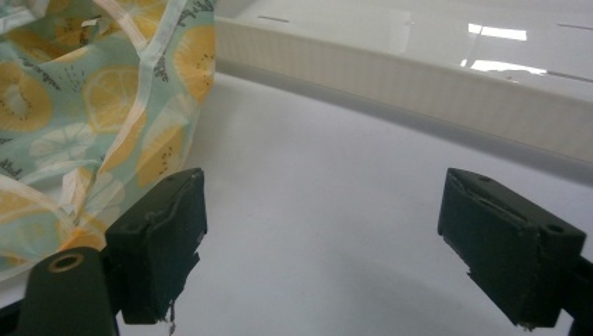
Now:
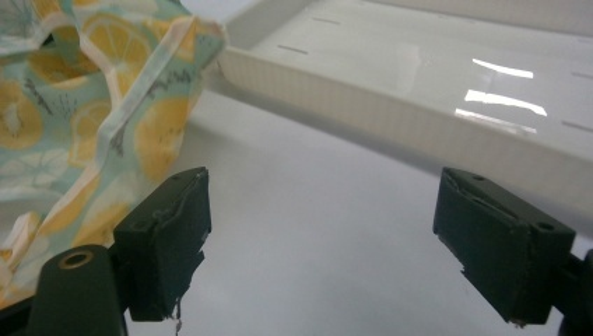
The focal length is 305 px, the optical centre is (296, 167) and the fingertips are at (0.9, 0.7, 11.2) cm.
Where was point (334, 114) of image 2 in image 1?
[325, 79]
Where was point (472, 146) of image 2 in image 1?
[471, 102]
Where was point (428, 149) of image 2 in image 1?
[426, 109]
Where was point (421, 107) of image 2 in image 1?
[415, 62]
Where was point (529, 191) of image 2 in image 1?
[532, 144]
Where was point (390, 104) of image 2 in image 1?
[386, 63]
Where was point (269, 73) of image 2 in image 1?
[256, 41]
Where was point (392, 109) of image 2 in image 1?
[388, 70]
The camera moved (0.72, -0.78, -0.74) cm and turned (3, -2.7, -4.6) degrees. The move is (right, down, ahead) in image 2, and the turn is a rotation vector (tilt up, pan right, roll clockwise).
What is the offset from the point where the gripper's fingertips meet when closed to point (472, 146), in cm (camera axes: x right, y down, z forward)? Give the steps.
Match in image 1: (471, 102)
Lens distortion: small
Without the rotation = (471, 102) rotated by (-3, 2.7, 4.6) degrees = (493, 132)
Parallax in x = 493 - 472 = 21 px
Pixels from centre = 493 - 296 = 197 px
Depth = (focal length · move right - pixels from centre · move ahead) / parallax = (305 · 0.72 - 197 · (-0.74)) / 21 = (219.6 - (-145.78)) / 21 = 365.38 / 21 = 17.4 cm
Right of the camera = (x - centre x) · depth / focal length = (472 - 296) · 17.4 / 305 = 10.0 cm
Down from the camera = (y - centre y) · depth / focal length = (146 - 167) · 17.4 / 305 = -1.2 cm
Offset = (right, down, depth) - fingertips = (10.0, -1.2, 17.4) - (0.9, 0.7, 11.2) = (9.1, -1.9, 6.2) cm
Would closing now pinch that exact spot? no
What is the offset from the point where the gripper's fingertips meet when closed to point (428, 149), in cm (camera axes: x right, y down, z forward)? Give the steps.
Match in image 1: (426, 109)
Lens distortion: small
Without the rotation = (426, 109) rotated by (-3, 2.7, 4.6) degrees = (446, 136)
Parallax in x = 446 - 428 = 18 px
Pixels from centre = 446 - 296 = 150 px
Depth = (focal length · move right - pixels from centre · move ahead) / parallax = (305 · 0.72 - 150 · (-0.74)) / 18 = (219.6 - (-111)) / 18 = 330.6 / 18 = 18.4 cm
Right of the camera = (x - centre x) · depth / focal length = (428 - 296) · 18.4 / 305 = 8.0 cm
Down from the camera = (y - centre y) · depth / focal length = (149 - 167) · 18.4 / 305 = -1.1 cm
Offset = (right, down, depth) - fingertips = (8.0, -1.1, 18.4) - (0.9, 0.7, 11.2) = (7.1, -1.8, 7.2) cm
Would closing now pinch that exact spot? no
